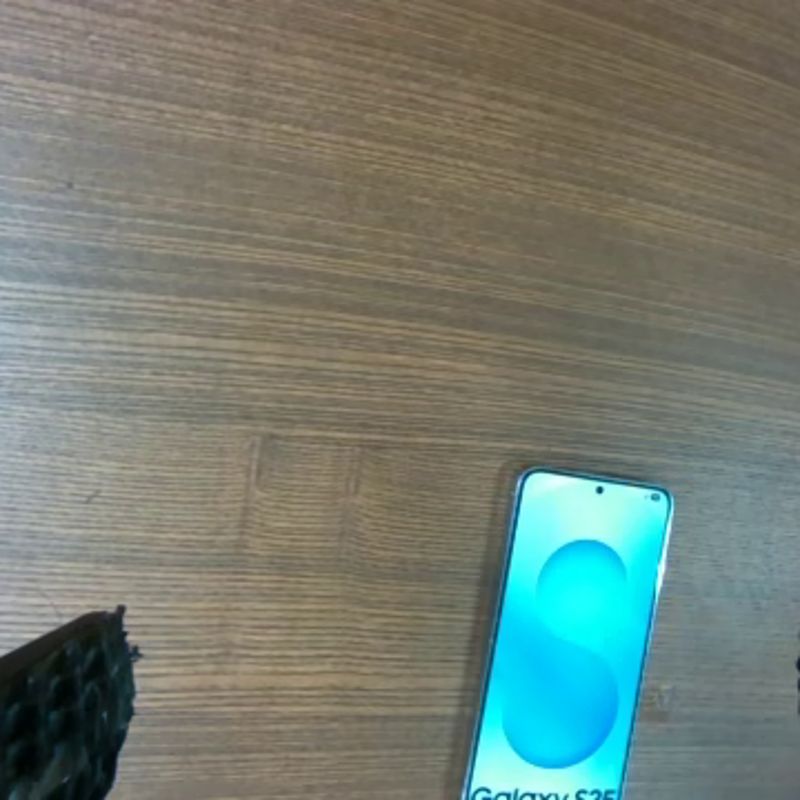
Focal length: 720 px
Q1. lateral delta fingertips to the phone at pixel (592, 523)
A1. 46 millimetres right.

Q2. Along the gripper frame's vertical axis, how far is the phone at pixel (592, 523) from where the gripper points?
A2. 102 millimetres down.

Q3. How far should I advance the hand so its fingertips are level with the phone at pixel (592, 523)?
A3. 173 millimetres.

